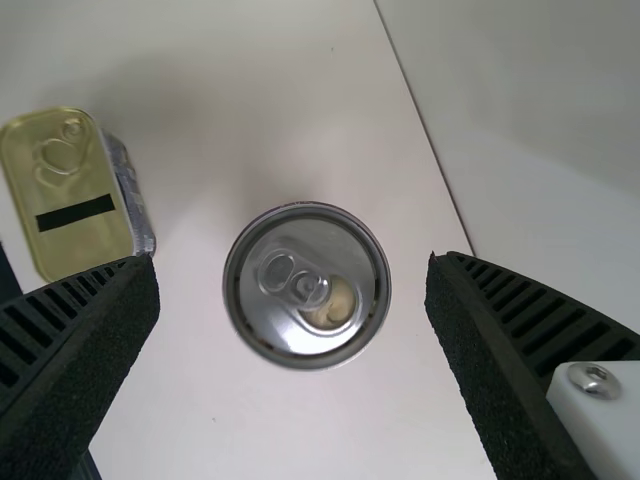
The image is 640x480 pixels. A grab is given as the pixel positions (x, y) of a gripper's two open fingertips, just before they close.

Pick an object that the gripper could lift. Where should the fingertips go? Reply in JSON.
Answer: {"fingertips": [[225, 321], [337, 198]]}

